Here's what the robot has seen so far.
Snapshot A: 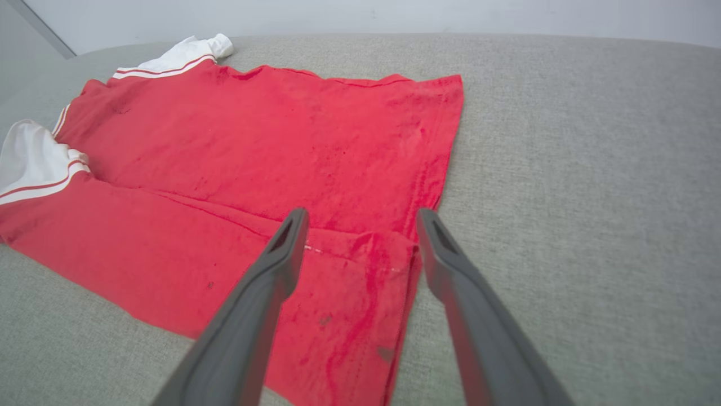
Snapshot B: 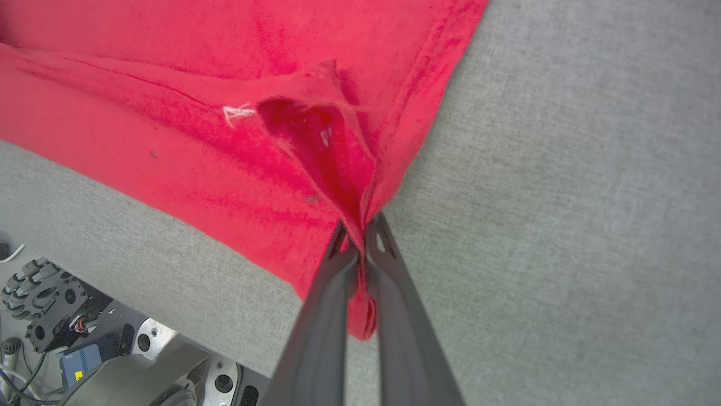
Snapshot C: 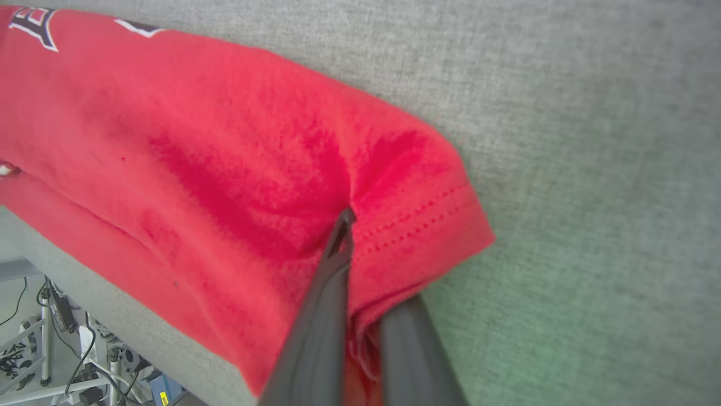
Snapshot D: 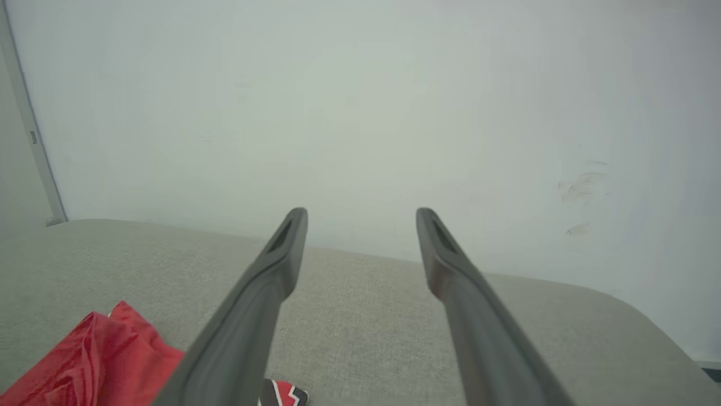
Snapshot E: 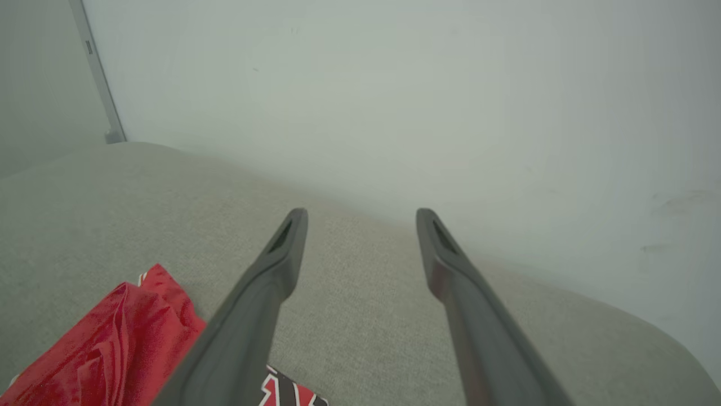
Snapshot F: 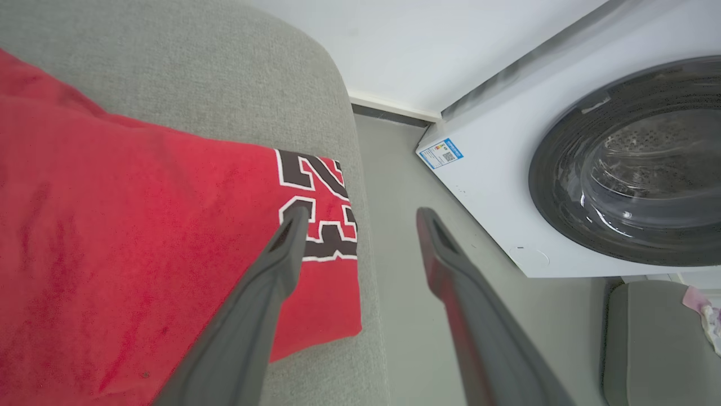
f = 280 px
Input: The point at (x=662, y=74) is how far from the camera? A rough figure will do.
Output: I'd say 34 centimeters.
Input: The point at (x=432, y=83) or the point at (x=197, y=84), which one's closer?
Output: The point at (x=197, y=84) is nearer the lens.
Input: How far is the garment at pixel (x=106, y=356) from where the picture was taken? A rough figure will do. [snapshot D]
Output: The garment at pixel (x=106, y=356) sits about 22 centimeters away.
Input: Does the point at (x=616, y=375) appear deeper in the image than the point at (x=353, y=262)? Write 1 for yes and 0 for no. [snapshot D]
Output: 0
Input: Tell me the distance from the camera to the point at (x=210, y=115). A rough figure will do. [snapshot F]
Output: Roughly 20 centimeters from the viewpoint.
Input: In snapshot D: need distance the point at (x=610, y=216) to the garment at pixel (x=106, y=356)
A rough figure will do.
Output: Just about 80 centimeters.
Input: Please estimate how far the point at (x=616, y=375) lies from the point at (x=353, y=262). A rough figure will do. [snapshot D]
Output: My estimate is 34 centimeters.
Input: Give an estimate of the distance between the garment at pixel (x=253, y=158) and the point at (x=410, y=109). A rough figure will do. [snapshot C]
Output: Straight line: 6 centimeters.
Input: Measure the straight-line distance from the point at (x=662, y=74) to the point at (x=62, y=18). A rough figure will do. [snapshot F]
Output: I get 63 centimeters.
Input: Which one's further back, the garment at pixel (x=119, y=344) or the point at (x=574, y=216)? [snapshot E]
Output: The more distant is the point at (x=574, y=216).
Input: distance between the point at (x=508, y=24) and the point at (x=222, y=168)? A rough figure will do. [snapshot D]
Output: Straight line: 70 centimeters.
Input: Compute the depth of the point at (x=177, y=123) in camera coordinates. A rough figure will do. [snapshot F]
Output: About 19 centimeters.
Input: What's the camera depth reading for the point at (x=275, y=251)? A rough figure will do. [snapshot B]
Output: Approximately 15 centimeters.
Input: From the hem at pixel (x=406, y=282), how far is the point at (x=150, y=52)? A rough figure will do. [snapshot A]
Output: That's roughly 54 centimeters.
